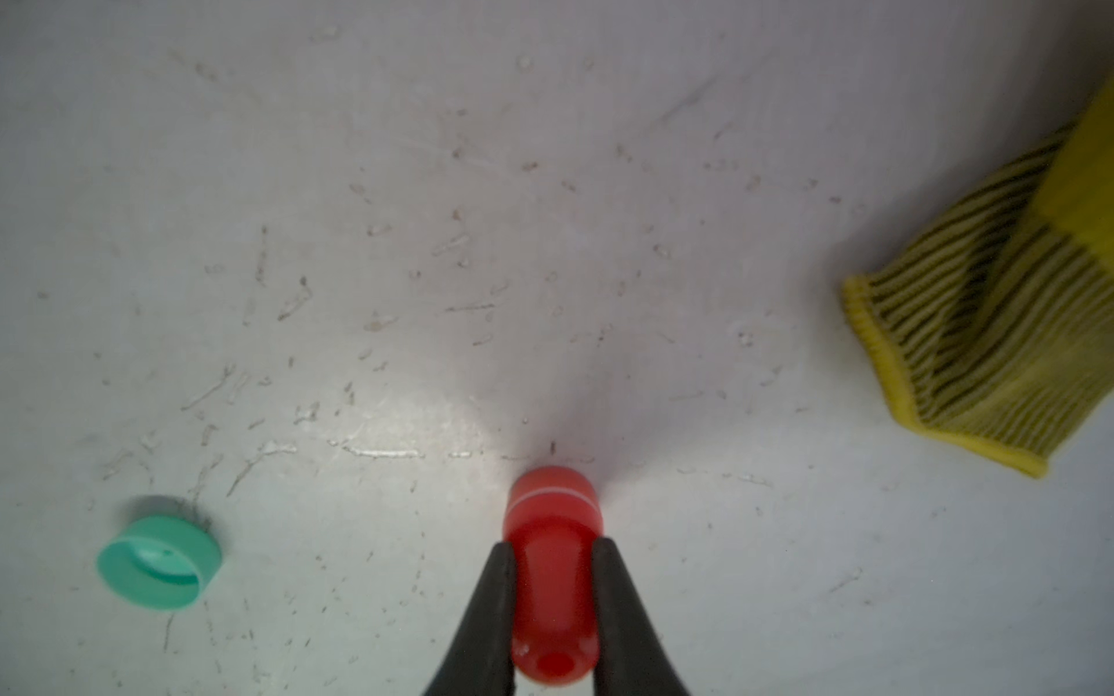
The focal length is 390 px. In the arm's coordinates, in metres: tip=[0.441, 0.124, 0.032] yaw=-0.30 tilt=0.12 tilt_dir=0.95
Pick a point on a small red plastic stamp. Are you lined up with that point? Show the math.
Small red plastic stamp: pixel (552, 579)
Spot straight below the gripper: (552, 562)
Offset right in the picture ≈ -0.001 m
Offset up in the picture ≈ 0.007 m (as if seen from straight overhead; perspective puts the point's pixel below the landing spot)
Picture right, in the arm's axes = (cos(yaw), sin(yaw)) = (cos(-0.30), sin(-0.30)) = (0.955, -0.296)
Picture up, in the arm's axes = (-sin(yaw), cos(yaw)) = (0.296, 0.955)
Move = offset right * picture right + offset up * picture up = -0.001 * (0.955, -0.296) + 0.007 * (0.296, 0.955) = (0.001, 0.007) m
New position = tip + move = (0.441, 0.124) + (0.001, 0.007) = (0.442, 0.131) m
Distance to move = sqrt(0.001^2 + 0.007^2) = 0.007 m
Lined up (within 0.02 m)? 0.007 < 0.02, so yes
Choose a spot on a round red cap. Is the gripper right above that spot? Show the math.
Round red cap: pixel (552, 482)
Spot straight below the gripper: (552, 562)
Offset right in the picture ≈ 0.000 m
Offset up in the picture ≈ 0.014 m
Picture right, in the arm's axes = (cos(yaw), sin(yaw)) = (cos(-0.30), sin(-0.30)) = (0.955, -0.296)
Picture up, in the arm's axes = (-sin(yaw), cos(yaw)) = (0.296, 0.955)
Move = offset right * picture right + offset up * picture up = 0.000 * (0.955, -0.296) + 0.014 * (0.296, 0.955) = (0.004, 0.013) m
New position = tip + move = (0.441, 0.124) + (0.004, 0.013) = (0.445, 0.137) m
Distance to move = sqrt(0.004^2 + 0.013^2) = 0.014 m
Lined up (within 0.02 m)? 0.014 < 0.02, so yes
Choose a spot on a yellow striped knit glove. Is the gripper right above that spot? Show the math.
Yellow striped knit glove: pixel (976, 337)
Spot straight below the gripper: (552, 562)
Offset right in the picture ≈ 0.088 m
Offset up in the picture ≈ 0.053 m
Picture right, in the arm's axes = (cos(yaw), sin(yaw)) = (cos(-0.30), sin(-0.30)) = (0.955, -0.296)
Picture up, in the arm's axes = (-sin(yaw), cos(yaw)) = (0.296, 0.955)
Move = offset right * picture right + offset up * picture up = 0.088 * (0.955, -0.296) + 0.053 * (0.296, 0.955) = (0.100, 0.025) m
New position = tip + move = (0.441, 0.124) + (0.100, 0.025) = (0.541, 0.149) m
Distance to move = sqrt(0.100^2 + 0.025^2) = 0.103 m
Lined up (within 0.02 m)? 0.103 >= 0.02, so no
